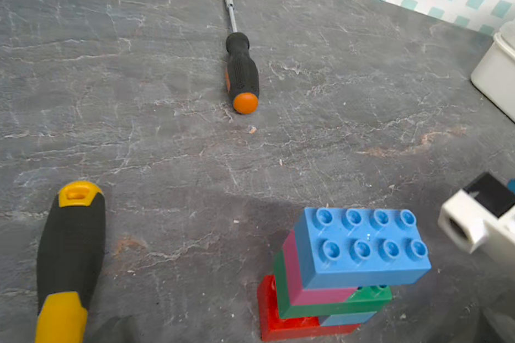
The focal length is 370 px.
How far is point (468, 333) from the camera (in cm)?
21.6
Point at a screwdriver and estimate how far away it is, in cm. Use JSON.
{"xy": [241, 70], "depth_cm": 33.9}
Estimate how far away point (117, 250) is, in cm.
23.2
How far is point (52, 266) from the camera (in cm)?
19.0
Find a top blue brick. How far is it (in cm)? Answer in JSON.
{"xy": [359, 247], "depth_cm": 18.2}
